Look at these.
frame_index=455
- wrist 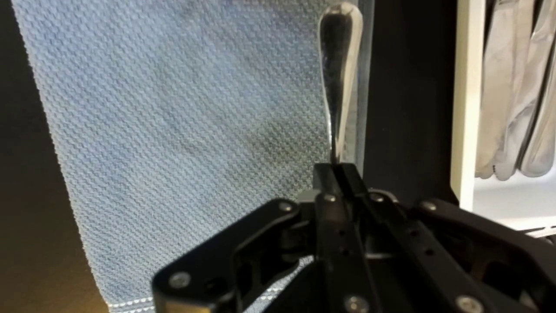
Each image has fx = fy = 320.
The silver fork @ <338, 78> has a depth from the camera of 15cm.
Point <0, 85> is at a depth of 21cm.
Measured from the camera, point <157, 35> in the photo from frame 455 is 19cm away.
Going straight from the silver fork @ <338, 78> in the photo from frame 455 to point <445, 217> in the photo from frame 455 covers 8cm.
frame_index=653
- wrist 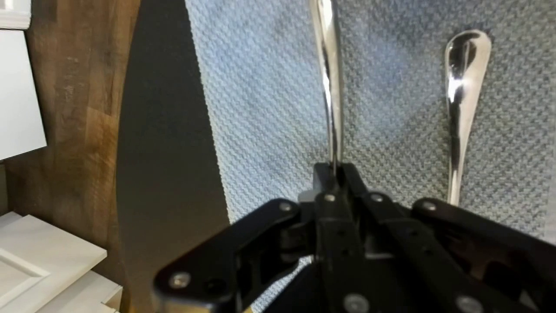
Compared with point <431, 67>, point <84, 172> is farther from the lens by 122cm.
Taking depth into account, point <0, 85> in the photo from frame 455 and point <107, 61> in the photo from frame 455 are 8cm apart.
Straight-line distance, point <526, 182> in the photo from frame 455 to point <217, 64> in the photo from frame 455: 24cm.
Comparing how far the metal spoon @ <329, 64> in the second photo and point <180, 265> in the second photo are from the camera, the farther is the metal spoon @ <329, 64> in the second photo.
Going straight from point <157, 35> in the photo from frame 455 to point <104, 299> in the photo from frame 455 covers 22cm.
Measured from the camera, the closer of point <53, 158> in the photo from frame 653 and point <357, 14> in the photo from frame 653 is point <357, 14> in the photo from frame 653.
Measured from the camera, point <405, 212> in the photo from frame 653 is 13cm away.
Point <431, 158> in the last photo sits 19cm from the camera.
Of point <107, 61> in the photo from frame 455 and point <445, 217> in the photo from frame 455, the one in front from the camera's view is point <445, 217> in the photo from frame 455.
